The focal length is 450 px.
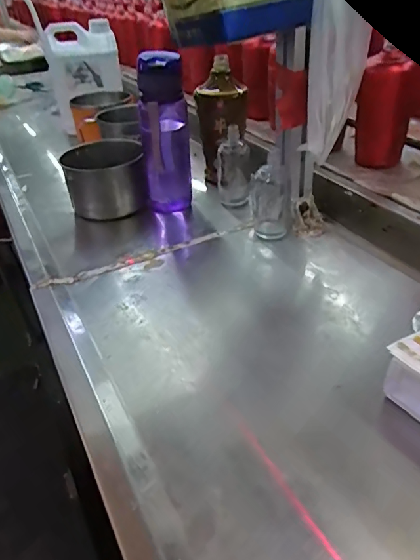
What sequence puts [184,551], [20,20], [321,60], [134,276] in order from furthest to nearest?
1. [20,20]
2. [134,276]
3. [321,60]
4. [184,551]

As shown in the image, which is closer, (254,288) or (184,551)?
(184,551)

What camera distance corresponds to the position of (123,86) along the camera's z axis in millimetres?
1064

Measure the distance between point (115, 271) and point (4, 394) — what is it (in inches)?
20.61

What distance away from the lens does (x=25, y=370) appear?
38.52 inches

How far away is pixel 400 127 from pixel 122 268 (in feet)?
1.639

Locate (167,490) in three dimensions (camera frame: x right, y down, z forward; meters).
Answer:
(-0.033, 0.165, 0.350)

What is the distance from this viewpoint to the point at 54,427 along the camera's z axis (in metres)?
0.937

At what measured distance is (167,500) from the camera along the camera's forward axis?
34.1 cm

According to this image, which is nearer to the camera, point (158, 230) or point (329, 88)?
point (329, 88)

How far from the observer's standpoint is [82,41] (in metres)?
0.969

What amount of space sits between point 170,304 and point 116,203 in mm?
255

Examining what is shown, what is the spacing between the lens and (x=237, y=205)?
74.1 cm

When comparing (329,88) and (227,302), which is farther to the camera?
(227,302)

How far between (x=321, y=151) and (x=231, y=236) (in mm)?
217

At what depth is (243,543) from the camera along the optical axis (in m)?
0.308

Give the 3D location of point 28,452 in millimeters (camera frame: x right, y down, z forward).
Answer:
(-370, 351, 913)

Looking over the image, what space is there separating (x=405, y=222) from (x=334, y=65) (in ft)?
0.767

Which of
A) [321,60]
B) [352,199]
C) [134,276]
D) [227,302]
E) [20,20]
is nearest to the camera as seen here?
[321,60]

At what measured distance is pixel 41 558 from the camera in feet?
2.217

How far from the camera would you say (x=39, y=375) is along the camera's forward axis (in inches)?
38.11

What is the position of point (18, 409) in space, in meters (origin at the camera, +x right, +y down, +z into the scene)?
(-0.398, 0.270, 0.931)

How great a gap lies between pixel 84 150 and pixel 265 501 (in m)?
0.600
